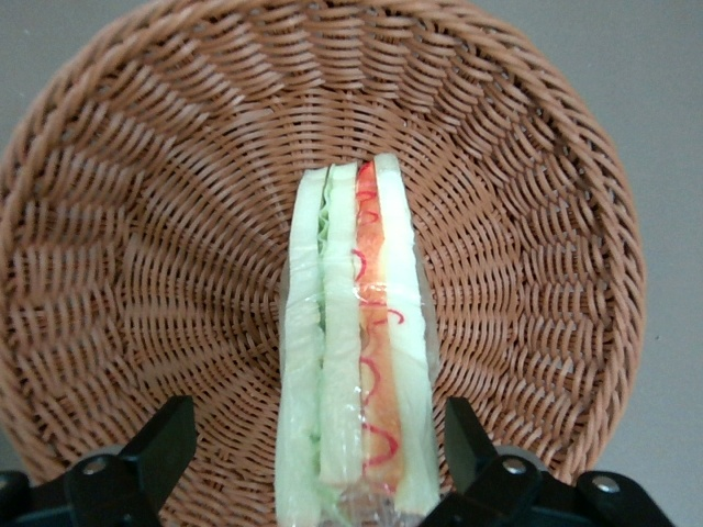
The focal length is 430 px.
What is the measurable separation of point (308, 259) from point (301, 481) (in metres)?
0.075

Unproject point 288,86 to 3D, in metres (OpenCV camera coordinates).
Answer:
(-0.033, -0.090, 0.209)

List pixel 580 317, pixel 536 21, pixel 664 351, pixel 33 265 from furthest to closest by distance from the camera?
pixel 664 351
pixel 536 21
pixel 580 317
pixel 33 265

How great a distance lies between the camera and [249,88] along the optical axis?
205mm

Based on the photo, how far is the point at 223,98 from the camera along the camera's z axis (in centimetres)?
20.3

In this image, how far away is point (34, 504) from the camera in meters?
0.099

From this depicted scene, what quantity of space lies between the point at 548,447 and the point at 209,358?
17.9 centimetres

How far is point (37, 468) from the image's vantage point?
188 mm

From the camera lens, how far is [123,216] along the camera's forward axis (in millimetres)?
216

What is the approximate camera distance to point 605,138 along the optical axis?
181 mm

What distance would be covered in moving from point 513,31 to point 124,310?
228mm

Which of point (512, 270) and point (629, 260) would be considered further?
point (512, 270)

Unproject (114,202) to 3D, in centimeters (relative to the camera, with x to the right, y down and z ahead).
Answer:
(-11.9, -3.3, 21.0)

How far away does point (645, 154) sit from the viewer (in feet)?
0.795

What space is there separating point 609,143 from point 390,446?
155 mm

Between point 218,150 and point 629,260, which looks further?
point 218,150

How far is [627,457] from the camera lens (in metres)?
0.267
